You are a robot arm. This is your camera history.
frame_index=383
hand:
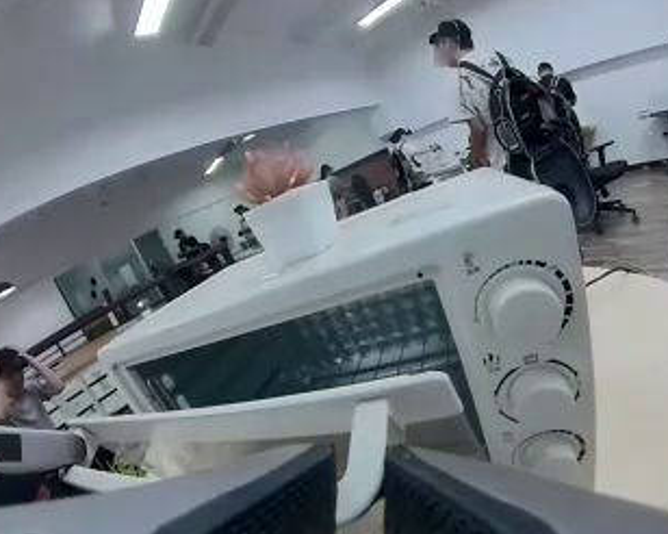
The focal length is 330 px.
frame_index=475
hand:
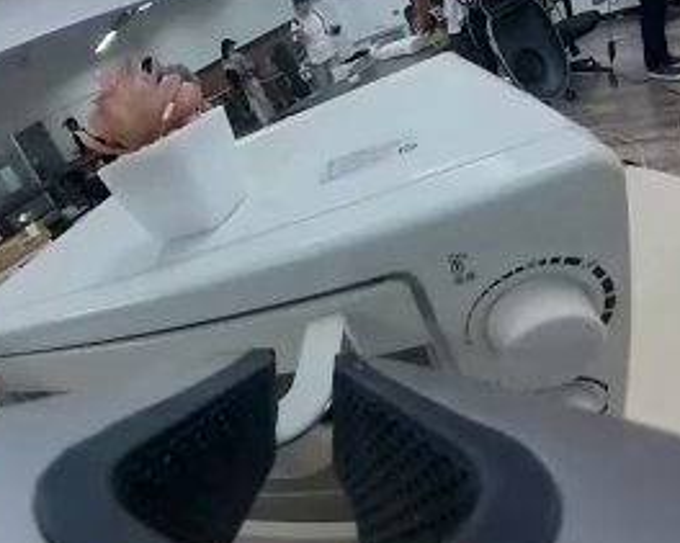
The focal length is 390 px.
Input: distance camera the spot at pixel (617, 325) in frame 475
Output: 0.13 m
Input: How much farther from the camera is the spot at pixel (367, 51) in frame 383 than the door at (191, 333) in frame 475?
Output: 4.66 m
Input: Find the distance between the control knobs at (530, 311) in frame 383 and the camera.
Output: 0.14 m
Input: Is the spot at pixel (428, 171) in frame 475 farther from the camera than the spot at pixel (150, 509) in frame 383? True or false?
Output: true
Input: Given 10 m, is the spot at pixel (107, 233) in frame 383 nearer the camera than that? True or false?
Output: true
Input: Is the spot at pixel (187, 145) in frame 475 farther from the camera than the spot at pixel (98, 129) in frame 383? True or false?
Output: false
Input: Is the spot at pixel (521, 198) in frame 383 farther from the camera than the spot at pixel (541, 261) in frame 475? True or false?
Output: true
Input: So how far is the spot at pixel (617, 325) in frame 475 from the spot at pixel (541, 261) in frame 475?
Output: 0.05 m
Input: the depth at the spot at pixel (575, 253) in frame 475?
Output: 0.12 m
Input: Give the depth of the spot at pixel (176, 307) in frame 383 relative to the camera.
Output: 0.32 m
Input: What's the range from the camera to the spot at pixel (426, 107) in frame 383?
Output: 4.64 m
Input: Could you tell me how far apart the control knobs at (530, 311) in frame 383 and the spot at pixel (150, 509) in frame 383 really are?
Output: 0.17 m
